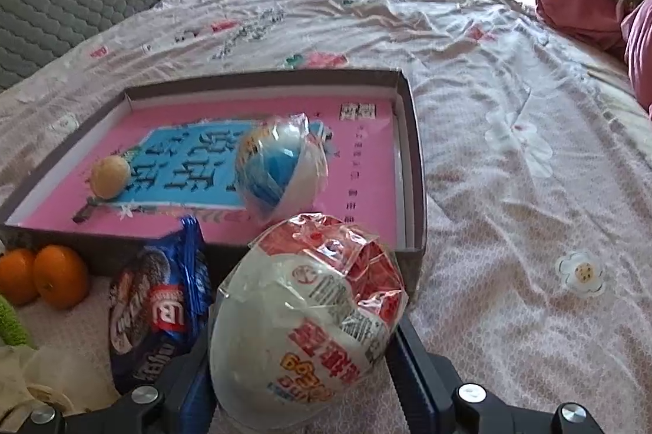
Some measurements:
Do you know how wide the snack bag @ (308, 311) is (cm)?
4.4
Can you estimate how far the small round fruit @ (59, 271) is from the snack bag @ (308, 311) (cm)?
16.3
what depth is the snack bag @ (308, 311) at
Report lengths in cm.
8.4
